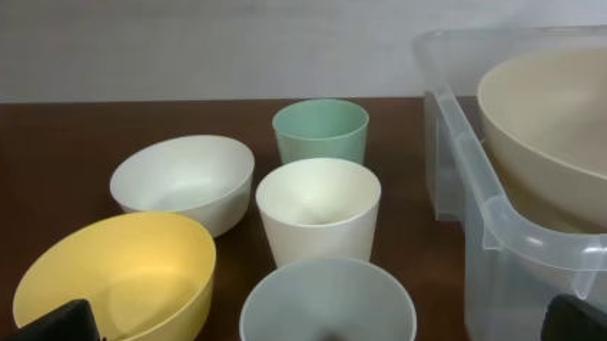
How much deeper does point [229, 116] sit in the image than point [255, 155] in centimetres? No need to be exact. 9 centimetres.
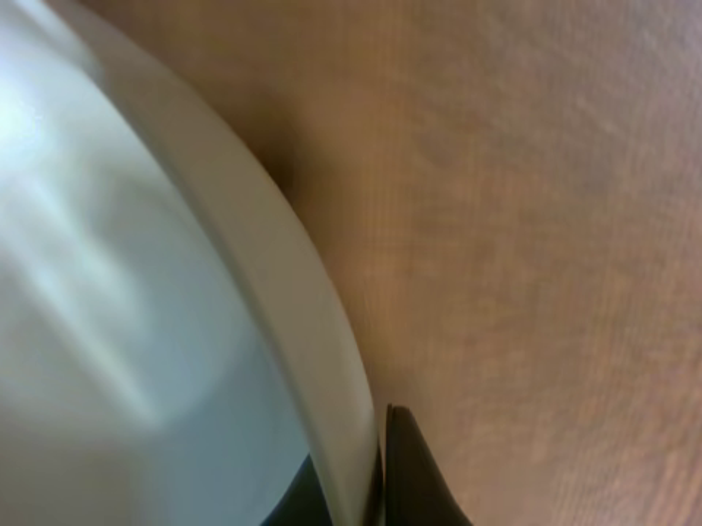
How much deeper does point [59, 456] sit in the image than point [497, 94] in centimetres? No need to be exact. 4 centimetres.
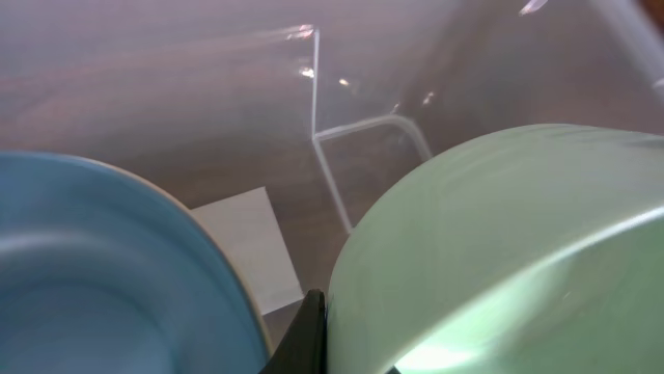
How much deeper does point [219, 28] sit in the image than point [449, 203] in centimetres? No need to be exact. 18 centimetres.
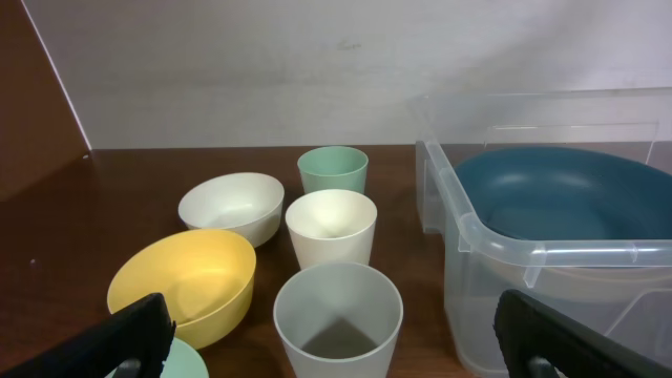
How much deeper does point [27, 216] sit in the image than point [406, 320] in centimetres? No need to be exact. 18 centimetres.
